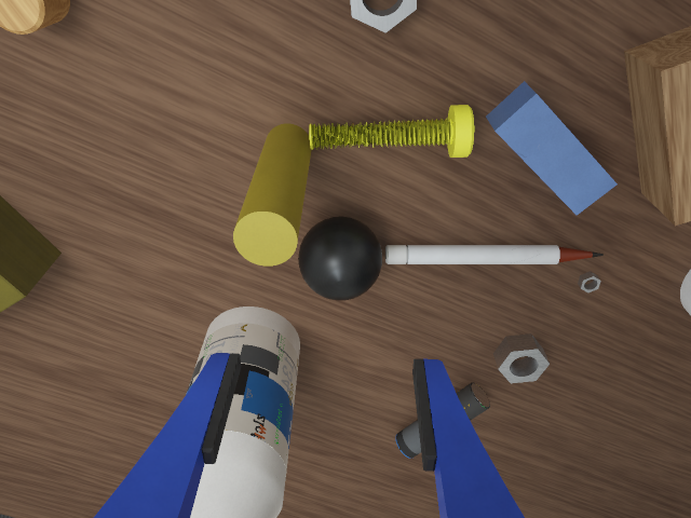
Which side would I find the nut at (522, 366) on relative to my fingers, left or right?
Confirmed: right.
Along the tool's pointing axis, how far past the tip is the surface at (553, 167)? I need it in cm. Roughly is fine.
About 14 centimetres.
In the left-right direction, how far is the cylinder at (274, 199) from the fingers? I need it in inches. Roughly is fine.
Close to 1 inch to the left.
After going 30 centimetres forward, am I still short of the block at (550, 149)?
No
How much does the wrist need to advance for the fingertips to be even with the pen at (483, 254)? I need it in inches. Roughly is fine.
Around 6 inches to go.
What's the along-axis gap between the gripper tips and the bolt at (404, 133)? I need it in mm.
Something like 144 millimetres.
